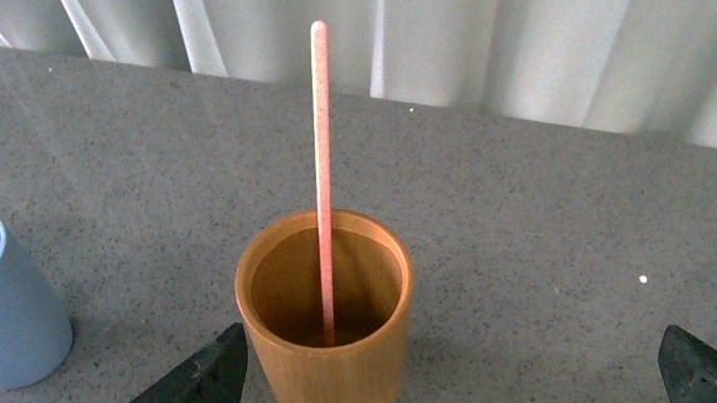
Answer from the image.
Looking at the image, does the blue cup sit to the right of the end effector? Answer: No.
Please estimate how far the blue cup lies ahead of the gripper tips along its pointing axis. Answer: ~5.9 inches.
